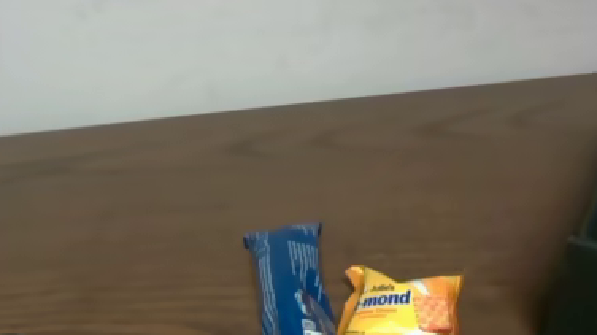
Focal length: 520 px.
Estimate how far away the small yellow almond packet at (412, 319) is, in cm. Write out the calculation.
True size ≈ 6.0 cm
Endpoints: (343, 313), (455, 323)
Apparent size = sqrt((455 - 343)^2 + (323 - 313)^2) = 112 px
Distance = focal length * true size / apparent size = 520 * 6.0 / 112 = 27.9 cm
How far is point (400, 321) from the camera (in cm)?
27.7
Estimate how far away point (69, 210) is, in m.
0.46
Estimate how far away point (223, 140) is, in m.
0.55
